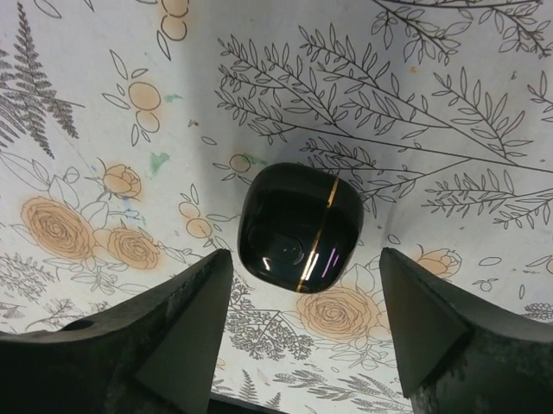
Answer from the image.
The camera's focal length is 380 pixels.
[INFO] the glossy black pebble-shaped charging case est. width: 42 millimeters
